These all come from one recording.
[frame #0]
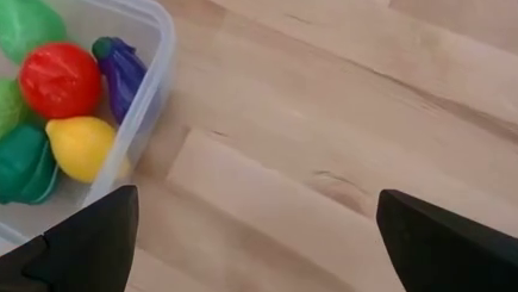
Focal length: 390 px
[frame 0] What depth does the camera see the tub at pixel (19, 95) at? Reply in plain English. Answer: The distance from the camera to the tub at pixel (19, 95) is 25.5 cm.
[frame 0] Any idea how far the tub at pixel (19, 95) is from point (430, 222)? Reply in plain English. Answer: In the real scene, the tub at pixel (19, 95) and point (430, 222) are separated by 27.0 cm, point to point.
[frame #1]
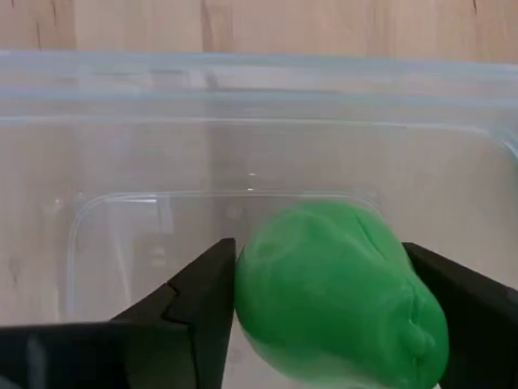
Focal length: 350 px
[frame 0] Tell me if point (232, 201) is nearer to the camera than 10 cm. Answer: no
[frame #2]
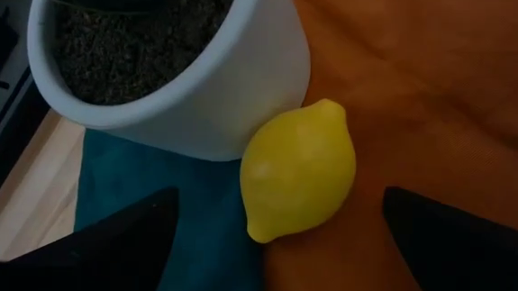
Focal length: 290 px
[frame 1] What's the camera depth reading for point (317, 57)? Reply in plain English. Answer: The camera sees point (317, 57) at a depth of 13.2 cm.
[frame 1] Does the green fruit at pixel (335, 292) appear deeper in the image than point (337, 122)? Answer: no
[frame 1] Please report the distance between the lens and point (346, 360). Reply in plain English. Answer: The camera is separated from point (346, 360) by 7.5 cm.
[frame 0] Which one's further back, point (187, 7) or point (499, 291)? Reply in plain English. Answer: Of the pair point (187, 7) and point (499, 291), the one farther out is point (187, 7).
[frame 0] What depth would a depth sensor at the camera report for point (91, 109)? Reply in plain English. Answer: From the lens, point (91, 109) is about 25.4 cm away.
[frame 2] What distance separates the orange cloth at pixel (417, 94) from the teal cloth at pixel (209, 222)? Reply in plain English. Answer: A string stretched from the orange cloth at pixel (417, 94) to the teal cloth at pixel (209, 222) would measure 10.8 cm.
